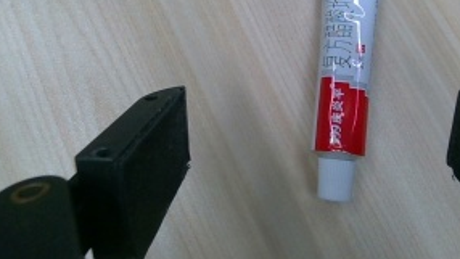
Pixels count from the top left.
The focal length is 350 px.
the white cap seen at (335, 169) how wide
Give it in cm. roughly 1.3 centimeters
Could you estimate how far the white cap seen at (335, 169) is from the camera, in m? roughly 0.135 meters
